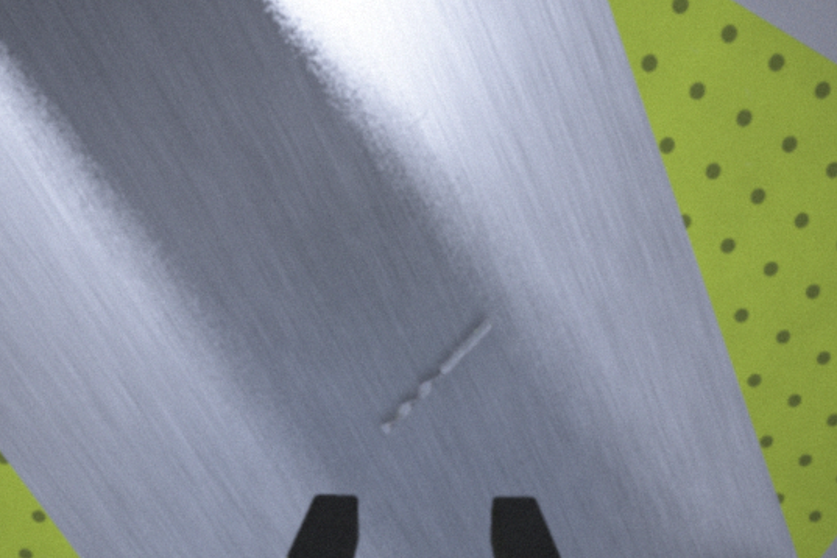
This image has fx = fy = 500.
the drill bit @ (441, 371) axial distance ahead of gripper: 0.137 meters.
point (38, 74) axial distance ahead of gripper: 0.134 meters.
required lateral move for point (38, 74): Left.
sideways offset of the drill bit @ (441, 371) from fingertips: Right 0.007 meters.
